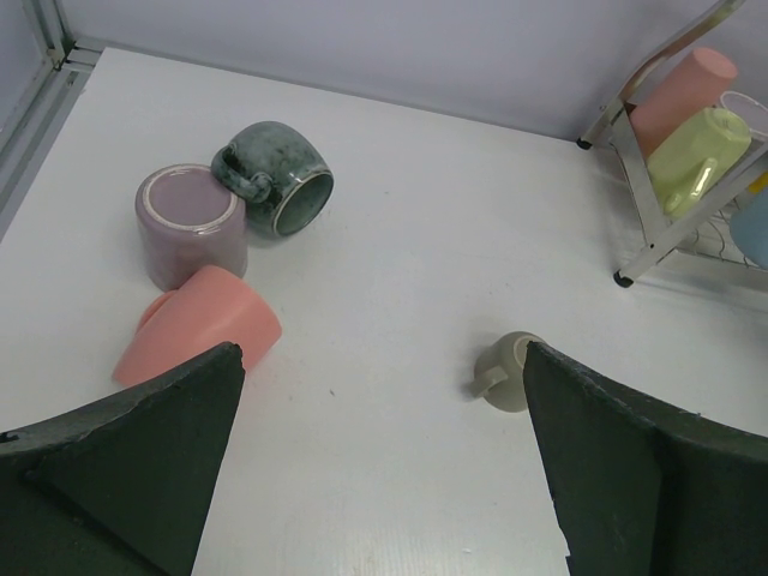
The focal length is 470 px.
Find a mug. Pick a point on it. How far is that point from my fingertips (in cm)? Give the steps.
Where the fingertips would meet: pixel (384, 349), depth: about 14.9 cm
Mug: pixel (214, 311), depth: about 32.8 cm
Ahead = object depth - fingertip depth = 32.8 - 14.9 = 17.9 cm
Right of the fingertips: about -11.9 cm
Down from the fingertips: about -0.5 cm
Distance = sqrt(ahead^2 + right^2 + down^2) = sqrt(17.9^2 + (-11.9)^2 + (-0.5)^2) = 21.5 cm
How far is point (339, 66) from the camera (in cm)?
63.2
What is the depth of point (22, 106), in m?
0.52
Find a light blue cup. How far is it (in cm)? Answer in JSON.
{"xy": [748, 222], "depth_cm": 52.9}
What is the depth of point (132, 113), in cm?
52.1
